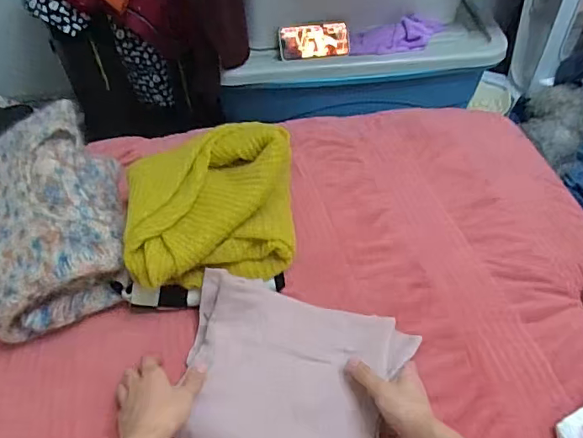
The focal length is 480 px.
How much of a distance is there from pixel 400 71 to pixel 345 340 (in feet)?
2.470

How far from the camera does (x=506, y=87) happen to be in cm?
150.8

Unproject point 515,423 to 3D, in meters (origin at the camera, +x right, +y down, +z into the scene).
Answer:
(0.257, 0.234, 0.546)

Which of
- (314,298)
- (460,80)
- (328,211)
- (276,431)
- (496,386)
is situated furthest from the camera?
(460,80)

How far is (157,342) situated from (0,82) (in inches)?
56.37

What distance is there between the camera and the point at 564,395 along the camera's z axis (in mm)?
567

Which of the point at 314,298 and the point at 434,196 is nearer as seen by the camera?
the point at 314,298

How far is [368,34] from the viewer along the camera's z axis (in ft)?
3.675

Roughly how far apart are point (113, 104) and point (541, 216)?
1011 mm

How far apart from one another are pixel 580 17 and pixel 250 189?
1.250m

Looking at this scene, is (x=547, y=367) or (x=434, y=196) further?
(x=434, y=196)

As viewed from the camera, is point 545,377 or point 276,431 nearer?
point 276,431

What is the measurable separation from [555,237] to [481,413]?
32.6cm

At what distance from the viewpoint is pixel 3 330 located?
1.881 feet

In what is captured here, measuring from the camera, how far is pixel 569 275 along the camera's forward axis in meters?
0.690

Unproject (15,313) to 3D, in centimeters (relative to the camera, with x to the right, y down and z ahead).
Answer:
(-32.5, 11.1, 56.1)

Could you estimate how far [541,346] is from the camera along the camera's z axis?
0.608 metres

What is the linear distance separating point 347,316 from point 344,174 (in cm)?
27.4

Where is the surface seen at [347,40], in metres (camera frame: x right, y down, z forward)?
(0.129, -0.409, 1.089)

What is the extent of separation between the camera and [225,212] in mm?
596

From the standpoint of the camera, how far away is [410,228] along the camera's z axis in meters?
0.722

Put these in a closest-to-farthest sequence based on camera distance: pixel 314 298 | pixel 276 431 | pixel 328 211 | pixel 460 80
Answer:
pixel 276 431, pixel 314 298, pixel 328 211, pixel 460 80

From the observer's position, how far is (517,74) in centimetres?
151.5
